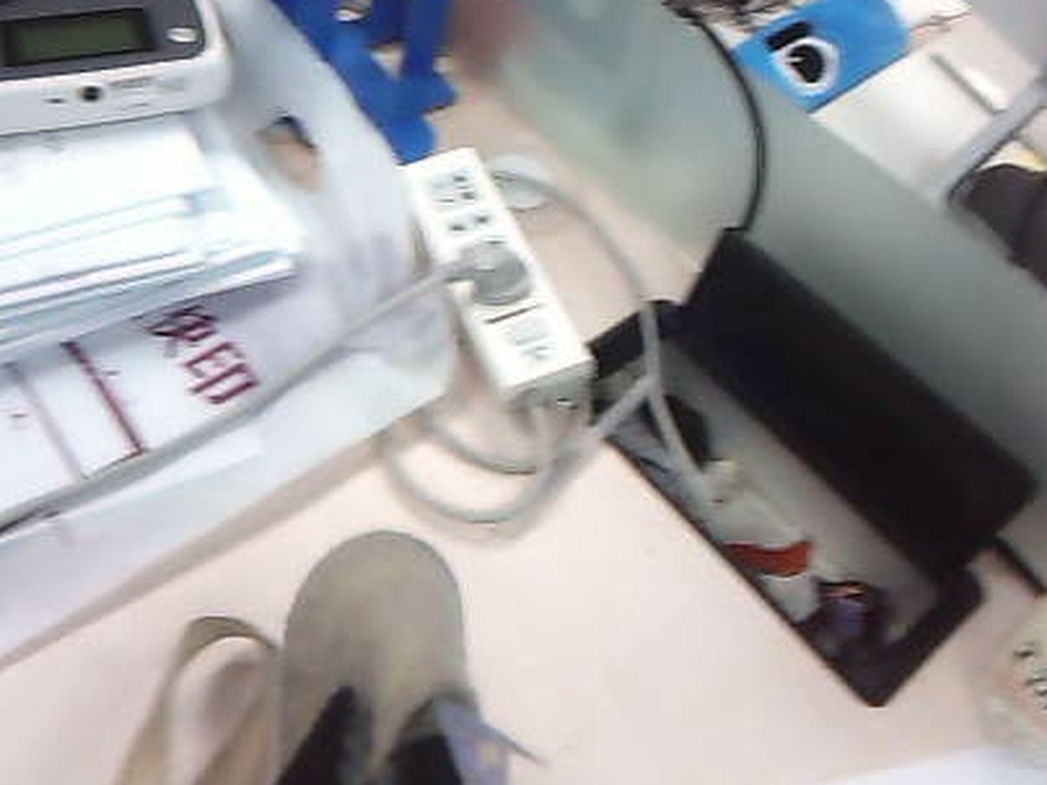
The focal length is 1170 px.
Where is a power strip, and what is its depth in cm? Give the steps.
Location: (529, 348)
Opposite edges: (457, 304), (534, 262)
Size in the image = sqrt((534 - 457)^2 + (304 - 262)^2) = 88 px
Real size: about 5.7 cm
Distance = focal length * real size / size in the image = 1170 * 5.7 / 88 = 75.8 cm
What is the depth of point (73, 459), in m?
0.623
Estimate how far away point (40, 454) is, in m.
0.622
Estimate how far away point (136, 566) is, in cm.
60.6
